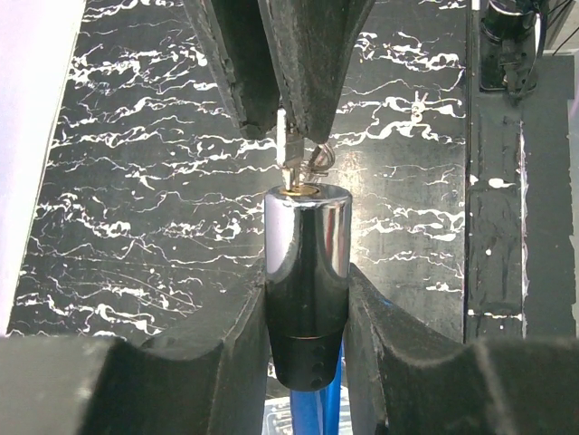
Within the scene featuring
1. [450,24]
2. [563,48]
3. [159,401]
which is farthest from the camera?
[450,24]

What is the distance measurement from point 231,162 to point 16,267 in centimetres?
41.8

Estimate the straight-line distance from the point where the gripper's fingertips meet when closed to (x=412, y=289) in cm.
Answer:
37.7

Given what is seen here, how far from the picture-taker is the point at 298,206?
103mm

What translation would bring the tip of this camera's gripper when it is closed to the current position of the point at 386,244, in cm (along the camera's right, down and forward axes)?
(12.2, 1.6, 36.1)

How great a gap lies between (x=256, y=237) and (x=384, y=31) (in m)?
0.365

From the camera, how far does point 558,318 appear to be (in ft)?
1.411

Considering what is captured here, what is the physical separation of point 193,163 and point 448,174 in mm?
383

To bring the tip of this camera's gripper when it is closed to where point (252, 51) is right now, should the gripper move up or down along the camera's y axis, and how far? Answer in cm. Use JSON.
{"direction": "up", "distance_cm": 6.1}

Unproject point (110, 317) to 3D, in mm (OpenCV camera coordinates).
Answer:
(-271, 152, 608)

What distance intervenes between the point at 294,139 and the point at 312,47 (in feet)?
0.079

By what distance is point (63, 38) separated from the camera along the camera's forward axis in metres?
0.773

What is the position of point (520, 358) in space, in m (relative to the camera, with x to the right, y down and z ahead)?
(0.019, 0.012, 0.031)

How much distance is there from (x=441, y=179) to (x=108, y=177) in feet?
1.746

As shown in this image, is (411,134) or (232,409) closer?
(232,409)

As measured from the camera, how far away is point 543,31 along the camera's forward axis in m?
0.490

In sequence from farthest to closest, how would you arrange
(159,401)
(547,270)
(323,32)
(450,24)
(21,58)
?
(21,58)
(450,24)
(547,270)
(323,32)
(159,401)

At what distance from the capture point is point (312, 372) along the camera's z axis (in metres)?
0.118

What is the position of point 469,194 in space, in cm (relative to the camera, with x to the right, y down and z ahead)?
(23.5, -3.0, 49.4)

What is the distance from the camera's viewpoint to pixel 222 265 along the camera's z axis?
0.573 m

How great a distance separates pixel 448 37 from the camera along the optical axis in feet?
1.807

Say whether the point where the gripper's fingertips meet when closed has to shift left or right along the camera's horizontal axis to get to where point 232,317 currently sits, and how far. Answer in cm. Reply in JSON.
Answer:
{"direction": "left", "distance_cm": 1.9}

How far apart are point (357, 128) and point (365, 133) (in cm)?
1.5

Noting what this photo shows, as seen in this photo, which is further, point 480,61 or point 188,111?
point 188,111

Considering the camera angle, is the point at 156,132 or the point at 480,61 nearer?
the point at 480,61

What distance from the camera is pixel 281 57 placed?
0.290 ft

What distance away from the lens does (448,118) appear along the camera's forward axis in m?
0.524
